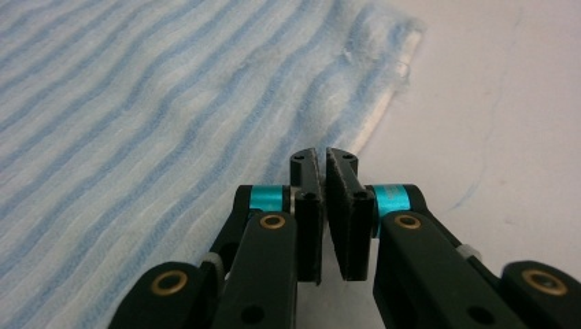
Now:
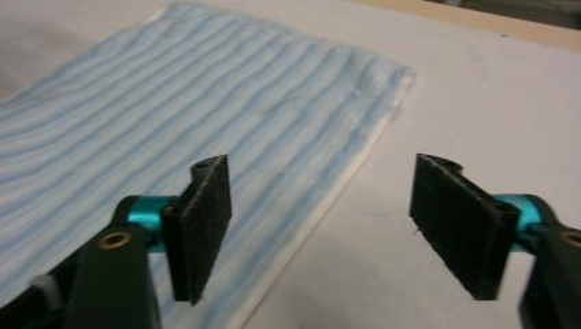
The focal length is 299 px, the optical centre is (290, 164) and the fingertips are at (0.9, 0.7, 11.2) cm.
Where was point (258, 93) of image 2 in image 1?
[209, 57]
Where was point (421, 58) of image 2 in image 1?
[432, 5]
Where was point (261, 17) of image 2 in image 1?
out of view
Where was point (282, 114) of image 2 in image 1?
[245, 87]
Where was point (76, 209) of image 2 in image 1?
out of view
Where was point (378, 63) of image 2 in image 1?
[376, 12]
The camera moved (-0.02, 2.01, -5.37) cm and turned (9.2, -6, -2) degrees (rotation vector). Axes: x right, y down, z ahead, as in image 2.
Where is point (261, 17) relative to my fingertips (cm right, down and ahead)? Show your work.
In image 1: out of view, so can't triangulate
Depth ≈ 28.6 cm
Right of the camera = (x − centre x) × depth / focal length = (261 − 290) × 28.6 / 299 = -2.8 cm
Down from the camera = (y − centre y) × depth / focal length = (17 − 164) × 28.6 / 299 = -14.1 cm
From the fingertips = (right, down, depth) − fingertips = (-2.8, -14.1, 28.6) − (0.9, 0.7, 11.2) = (-3.7, -14.8, 17.4) cm
Between the fingers? no
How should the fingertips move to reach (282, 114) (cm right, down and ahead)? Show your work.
In image 1: (245, 87)
Lens distortion: small
With the camera's turn undone = (245, 87) rotated by (-9.2, 6, 2) degrees = (279, 136)
Shift in y = 136 − 114 = 22 px
Pixels from centre = 136 − 164 = -28 px
Depth = (focal length × move down − pixels from centre × move ahead) / shift = (299 × 2.01 − (-28) × (-5.37)) / 22 = (600.99 − 150.36) / 22 = 450.63 / 22 = 20.5 cm
Right of the camera = (x − centre x) × depth / focal length = (282 − 290) × 20.5 / 299 = -0.5 cm
Down from the camera = (y − centre y) × depth / focal length = (114 − 164) × 20.5 / 299 = -3.4 cm
From the fingertips = (right, down, depth) − fingertips = (-0.5, -3.4, 20.5) − (0.9, 0.7, 11.2) = (-1.4, -4.1, 9.3) cm
Between the fingers? no
